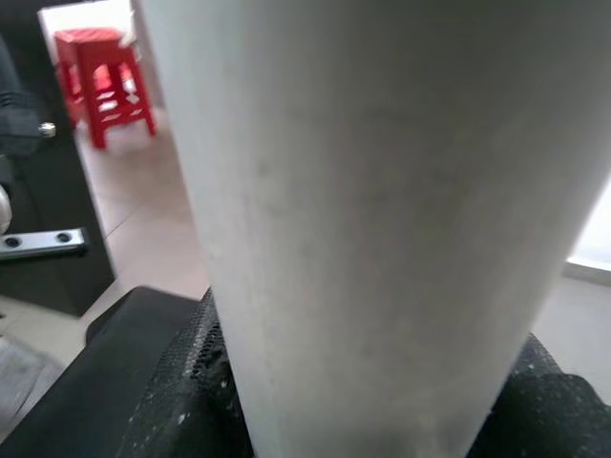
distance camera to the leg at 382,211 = 4.5cm
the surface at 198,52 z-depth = 4.2cm
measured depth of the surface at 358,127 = 4.1cm
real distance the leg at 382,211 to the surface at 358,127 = 1.0cm
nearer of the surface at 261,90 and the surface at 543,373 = The surface at 261,90
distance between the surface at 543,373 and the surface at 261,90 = 6.2cm
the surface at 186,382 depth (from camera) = 6.1cm
